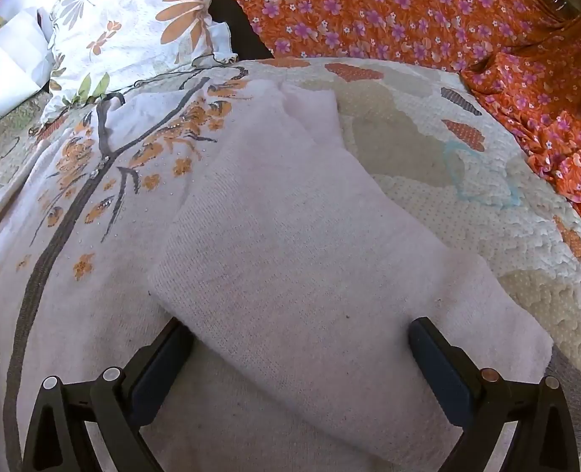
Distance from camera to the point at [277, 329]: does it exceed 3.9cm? Yes
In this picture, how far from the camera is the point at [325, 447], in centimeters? Maybe 7.4cm.
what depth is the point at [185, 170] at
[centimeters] It's roughly 16.7cm from the lens.
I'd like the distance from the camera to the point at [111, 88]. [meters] 0.320m or so.
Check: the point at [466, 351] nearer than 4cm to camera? No
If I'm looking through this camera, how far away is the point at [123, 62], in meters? It's about 0.295m away.
